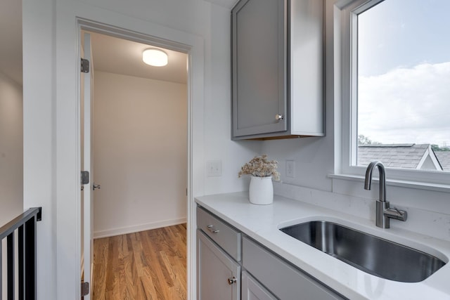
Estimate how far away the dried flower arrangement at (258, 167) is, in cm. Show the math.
Endpoints: (238, 172), (280, 177)
Actual size ≈ 27.0 cm
Apparent size = √((280 - 238)² + (177 - 172)²) = 42 px
Focal length ≈ 210 px
Depth = focal length · actual size / apparent size = 210 · 27.0 / 42 = 135.0 cm
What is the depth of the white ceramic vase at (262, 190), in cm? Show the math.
Endpoints: (261, 177), (261, 205)
Actual size ≈ 17.8 cm
Apparent size = 205 - 177 = 28 px
Depth = focal length · actual size / apparent size = 210 · 17.8 / 28 = 133.5 cm
